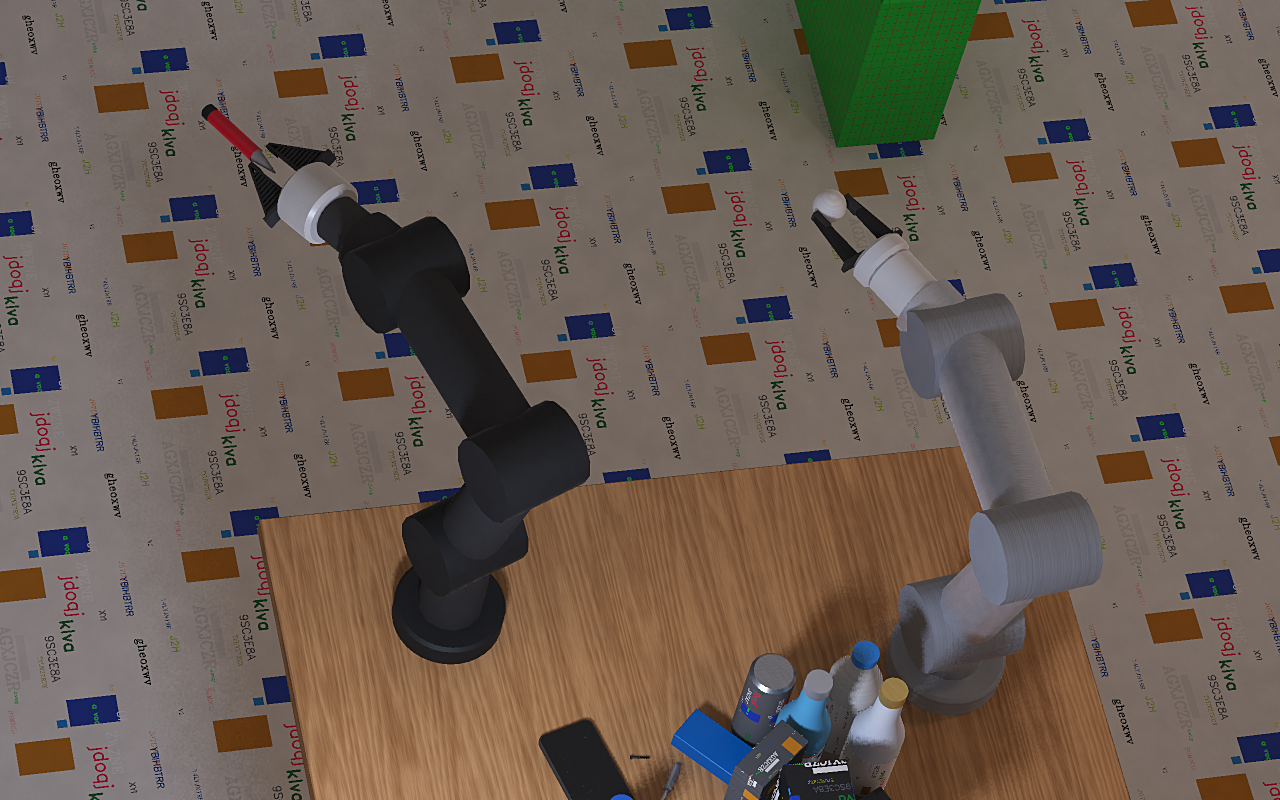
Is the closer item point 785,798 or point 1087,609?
point 785,798

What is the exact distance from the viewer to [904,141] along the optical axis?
6970mm

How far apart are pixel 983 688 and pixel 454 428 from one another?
141.4 cm

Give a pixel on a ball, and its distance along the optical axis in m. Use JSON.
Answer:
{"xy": [830, 204], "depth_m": 5.445}

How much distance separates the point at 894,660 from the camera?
536.4 cm

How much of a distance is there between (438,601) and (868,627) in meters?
0.520

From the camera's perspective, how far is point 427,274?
5.086 meters

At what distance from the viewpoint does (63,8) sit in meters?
6.876

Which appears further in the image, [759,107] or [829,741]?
[759,107]

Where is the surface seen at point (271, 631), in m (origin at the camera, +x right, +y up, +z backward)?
(-0.500, -0.314, -6.356)

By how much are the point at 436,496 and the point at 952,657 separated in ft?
4.584

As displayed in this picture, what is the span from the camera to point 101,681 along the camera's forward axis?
20.586 feet

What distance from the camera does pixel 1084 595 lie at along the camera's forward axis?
21.605 ft

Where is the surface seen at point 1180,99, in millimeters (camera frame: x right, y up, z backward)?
(820, 456, -7099)

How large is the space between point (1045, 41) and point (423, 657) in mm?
2178

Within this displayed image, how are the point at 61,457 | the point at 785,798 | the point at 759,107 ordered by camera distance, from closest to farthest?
the point at 785,798 < the point at 61,457 < the point at 759,107

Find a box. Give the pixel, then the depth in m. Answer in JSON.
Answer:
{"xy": [710, 745], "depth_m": 5.277}

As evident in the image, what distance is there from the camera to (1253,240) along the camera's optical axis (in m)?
6.973

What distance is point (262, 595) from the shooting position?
6385mm
